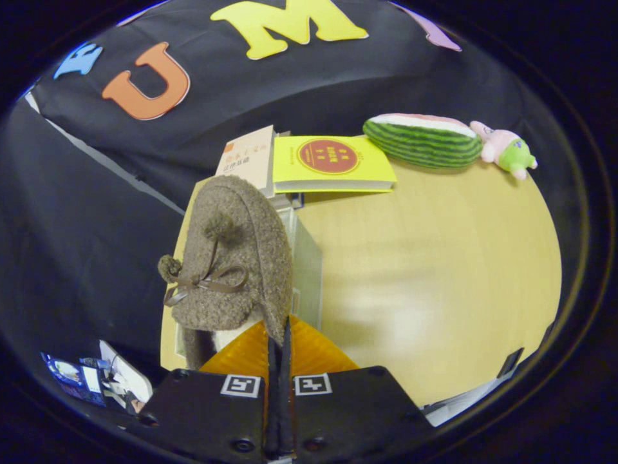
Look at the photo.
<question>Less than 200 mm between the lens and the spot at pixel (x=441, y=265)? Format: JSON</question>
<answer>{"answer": false}</answer>
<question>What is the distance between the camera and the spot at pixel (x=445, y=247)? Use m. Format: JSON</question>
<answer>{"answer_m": 0.35}</answer>
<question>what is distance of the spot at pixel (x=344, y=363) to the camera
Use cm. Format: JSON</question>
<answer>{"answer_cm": 8}</answer>
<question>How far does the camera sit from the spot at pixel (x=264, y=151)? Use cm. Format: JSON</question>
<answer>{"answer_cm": 47}</answer>
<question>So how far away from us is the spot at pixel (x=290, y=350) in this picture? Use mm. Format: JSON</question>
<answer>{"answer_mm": 96}</answer>
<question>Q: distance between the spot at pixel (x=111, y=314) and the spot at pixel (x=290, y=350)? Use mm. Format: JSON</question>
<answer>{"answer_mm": 1073}</answer>
